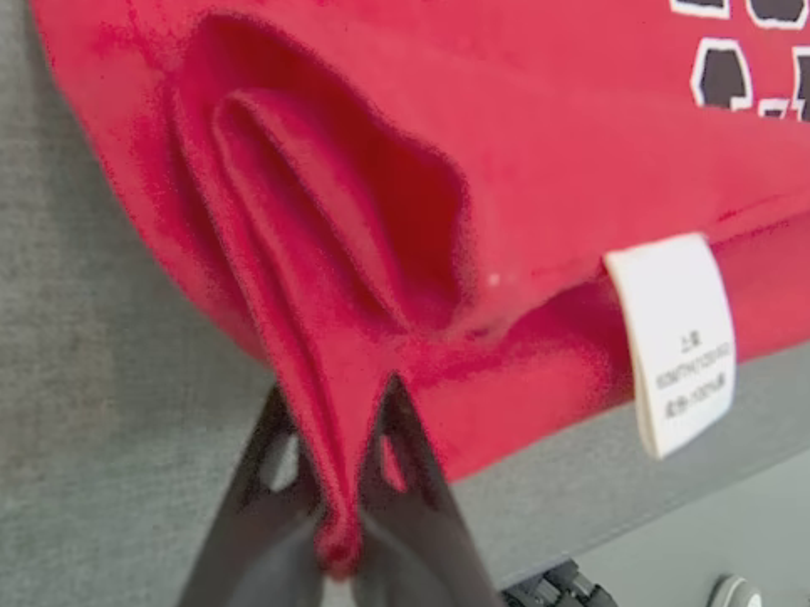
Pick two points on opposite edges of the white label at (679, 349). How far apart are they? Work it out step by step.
True span: about 3.0 cm
Edges: (658, 241), (697, 435)
Span in the image = sqrt((697 - 658)^2 + (435 - 241)^2) = 198 px
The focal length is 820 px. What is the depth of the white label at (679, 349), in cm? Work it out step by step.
Distance from the camera = focal length * true span / span in the image = 820 * 3.0 / 198 = 12.4 cm
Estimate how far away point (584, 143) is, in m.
0.126
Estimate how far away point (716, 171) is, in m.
0.150
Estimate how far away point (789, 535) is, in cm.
117.2
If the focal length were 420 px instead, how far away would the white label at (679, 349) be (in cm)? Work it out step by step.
Distance from the camera = focal length * true span / span in the image = 420 * 3.0 / 198 = 6.4 cm
